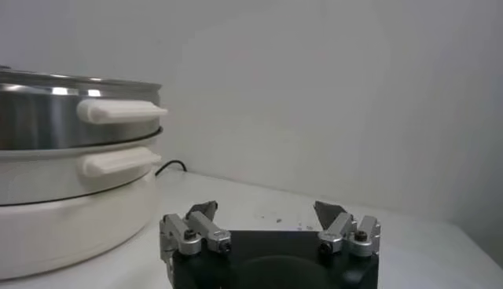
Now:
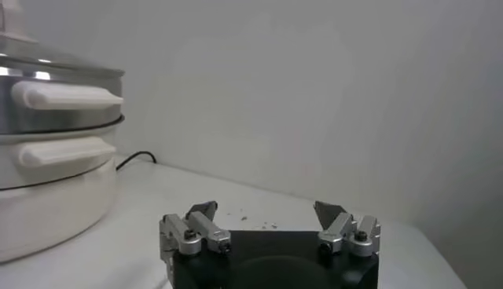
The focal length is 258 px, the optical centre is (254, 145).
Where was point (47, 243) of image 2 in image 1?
[104, 248]
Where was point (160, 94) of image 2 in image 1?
[188, 105]
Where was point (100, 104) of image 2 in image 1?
[149, 116]
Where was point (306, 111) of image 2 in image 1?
[332, 113]
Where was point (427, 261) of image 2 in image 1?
[470, 258]
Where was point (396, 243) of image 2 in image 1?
[435, 240]
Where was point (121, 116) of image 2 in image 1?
[160, 127]
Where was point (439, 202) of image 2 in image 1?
[477, 198]
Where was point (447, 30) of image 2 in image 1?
[475, 23]
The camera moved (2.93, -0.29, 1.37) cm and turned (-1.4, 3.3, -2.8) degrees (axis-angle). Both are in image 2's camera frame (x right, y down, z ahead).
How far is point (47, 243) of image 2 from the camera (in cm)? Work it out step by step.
Match in image 1: (104, 248)
Lens distortion: small
Without the rotation = (104, 248) rotated by (1.4, -3.3, 2.8) degrees = (80, 236)
Parallax in x = 80 - 47 = 33 px
Pixels from centre = 80 - 254 = -174 px
Depth = (focal length * move right - pixels from centre * move ahead) / parallax = (258 * 2.93 - (-174) * 1.37) / 33 = (755.94 - (-238.38)) / 33 = 994.32 / 33 = 30.1 cm
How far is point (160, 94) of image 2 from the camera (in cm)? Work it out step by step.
Match in image 1: (188, 105)
Lens distortion: small
Without the rotation = (188, 105) rotated by (1.4, -3.3, 2.8) degrees = (174, 94)
Parallax in x = 174 - 160 = 14 px
Pixels from centre = 174 - 254 = -80 px
Depth = (focal length * move right - pixels from centre * move ahead) / parallax = (258 * 2.93 - (-80) * 1.37) / 14 = (755.94 - (-109.6)) / 14 = 865.54 / 14 = 61.8 cm
